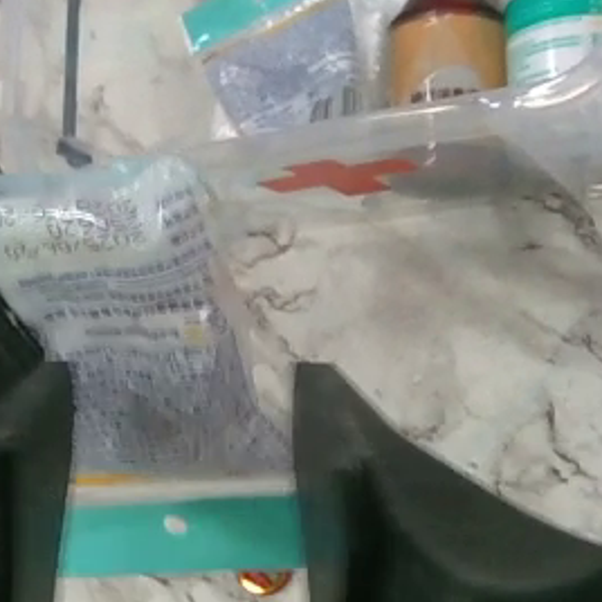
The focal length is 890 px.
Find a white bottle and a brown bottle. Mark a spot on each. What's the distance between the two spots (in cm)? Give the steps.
White bottle: at (558, 5), depth ≈ 29.6 cm
Brown bottle: at (448, 32), depth ≈ 31.9 cm
Offset in the image plane ≈ 3.2 cm
Depth offset = 31.9 - 29.6 = 2.3 cm
Straight-line distance = √(offset in the image plane² + depth offset²) = √(3.2² + 2.3²) = 3.9 cm
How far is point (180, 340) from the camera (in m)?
0.144
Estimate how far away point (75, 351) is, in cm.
15.4
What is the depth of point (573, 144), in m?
0.279
